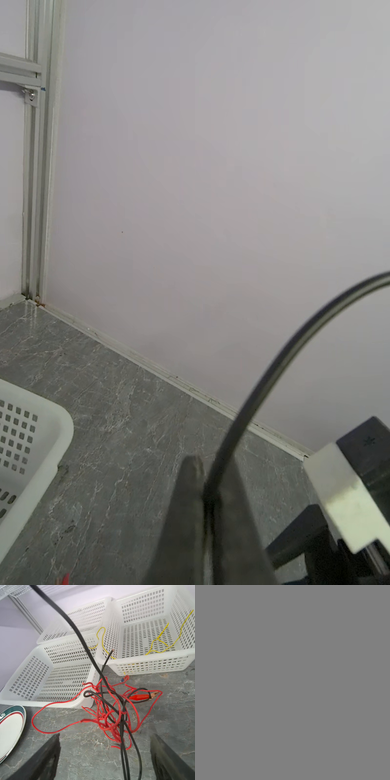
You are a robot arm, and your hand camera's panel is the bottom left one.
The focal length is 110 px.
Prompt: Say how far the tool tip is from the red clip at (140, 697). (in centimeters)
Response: Approximately 23.5 cm.

